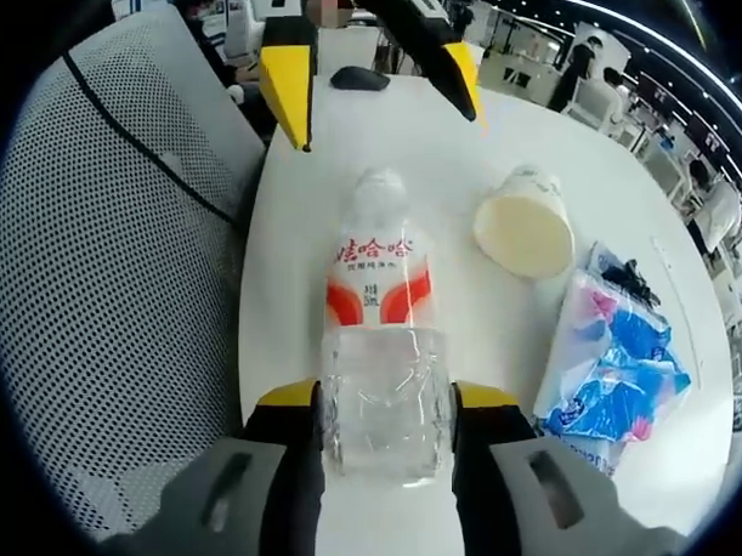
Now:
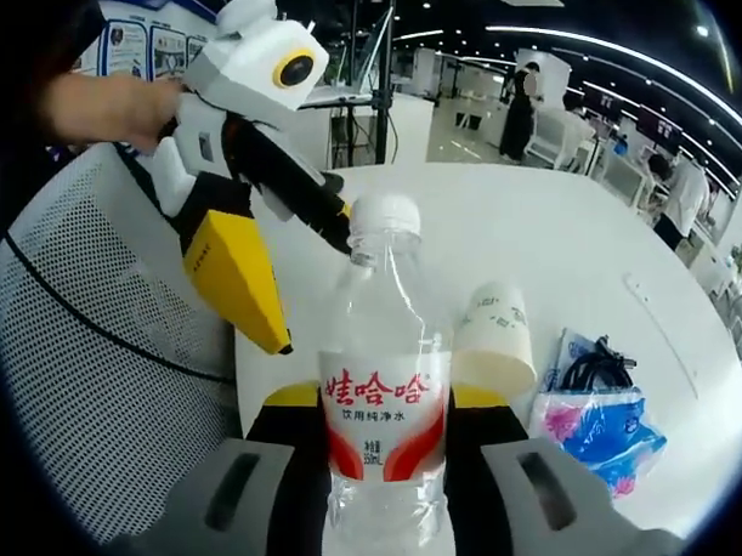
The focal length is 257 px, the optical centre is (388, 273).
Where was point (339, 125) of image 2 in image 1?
[382, 57]
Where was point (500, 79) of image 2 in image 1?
[556, 47]
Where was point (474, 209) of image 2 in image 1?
[515, 129]
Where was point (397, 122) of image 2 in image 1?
hidden
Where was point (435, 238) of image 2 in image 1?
[475, 138]
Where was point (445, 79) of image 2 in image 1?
[498, 34]
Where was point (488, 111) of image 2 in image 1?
[539, 72]
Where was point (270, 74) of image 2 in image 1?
out of view
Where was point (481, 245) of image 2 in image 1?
[519, 155]
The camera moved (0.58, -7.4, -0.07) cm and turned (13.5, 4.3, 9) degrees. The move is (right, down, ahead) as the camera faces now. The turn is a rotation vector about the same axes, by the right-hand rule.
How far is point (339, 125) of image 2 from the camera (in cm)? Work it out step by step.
Same point in image 1: (382, 57)
Lens distortion: too large to triangulate
Depth ≈ 161.8 cm
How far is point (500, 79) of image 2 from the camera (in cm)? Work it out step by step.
Same point in image 1: (556, 47)
Lens distortion: too large to triangulate
Depth ≈ 373.5 cm
